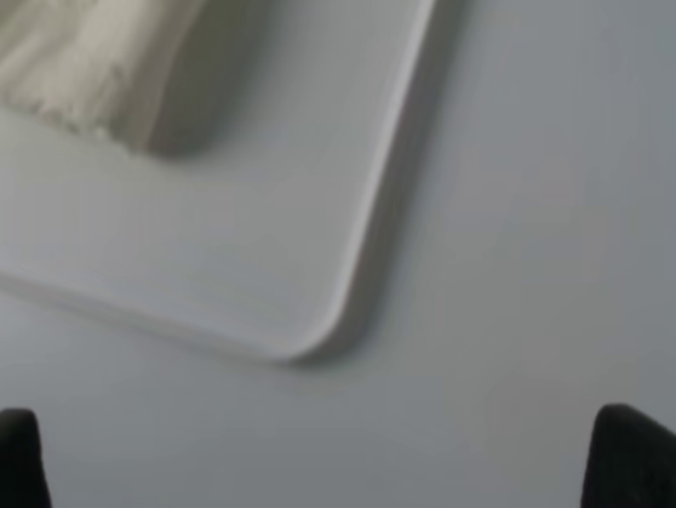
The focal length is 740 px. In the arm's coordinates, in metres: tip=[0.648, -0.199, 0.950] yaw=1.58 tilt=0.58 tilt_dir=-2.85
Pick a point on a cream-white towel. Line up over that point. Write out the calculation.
Cream-white towel: at (69, 45)
Where the gripper would land: (369, 383)
Gap right in the picture ≈ -0.138 m
Gap up in the picture ≈ 0.160 m
Picture right, in the arm's axes = (cos(yaw), sin(yaw)) = (cos(1.58), sin(1.58)) = (-0.009, 1.000)
Picture up, in the arm's axes = (-sin(yaw), cos(yaw)) = (-1.000, -0.009)
Move = gap right × picture right + gap up × picture up = -0.138 × (-0.009, 1.000) + 0.160 × (-1.000, -0.009) = (-0.159, -0.139) m
New position = tip + move = (0.648, -0.199) + (-0.159, -0.139) = (0.489, -0.338) m
Distance to move = √((-0.159)² + (-0.139)²) = 0.211 m
Lined up before moving (within 0.02 m)? 0.211 ≥ 0.02, so no
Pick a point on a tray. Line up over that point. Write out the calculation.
Tray: at (302, 252)
Where the gripper would land: (369, 383)
Gap right in the picture ≈ -0.030 m
Gap up in the picture ≈ 0.061 m
Picture right, in the arm's axes = (cos(yaw), sin(yaw)) = (cos(1.58), sin(1.58)) = (-0.009, 1.000)
Picture up, in the arm's axes = (-sin(yaw), cos(yaw)) = (-1.000, -0.009)
Move = gap right × picture right + gap up × picture up = -0.030 × (-0.009, 1.000) + 0.061 × (-1.000, -0.009) = (-0.061, -0.031) m
New position = tip + move = (0.648, -0.199) + (-0.061, -0.031) = (0.587, -0.230) m
Distance to move = √((-0.061)² + (-0.031)²) = 0.068 m
Lined up before moving (within 0.02 m)? 0.068 ≥ 0.02, so no
